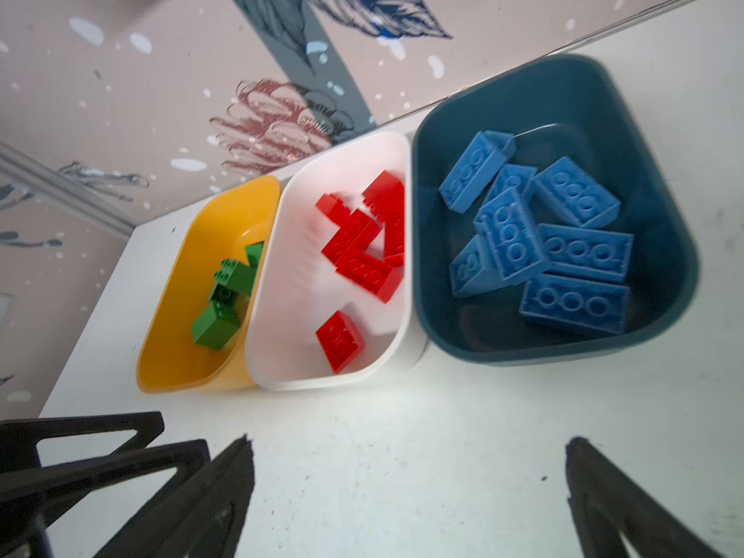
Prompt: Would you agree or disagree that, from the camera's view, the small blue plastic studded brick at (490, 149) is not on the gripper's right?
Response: disagree

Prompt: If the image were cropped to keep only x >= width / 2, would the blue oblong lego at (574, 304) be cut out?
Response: no

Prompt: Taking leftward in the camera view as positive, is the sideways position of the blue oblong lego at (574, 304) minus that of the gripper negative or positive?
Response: negative

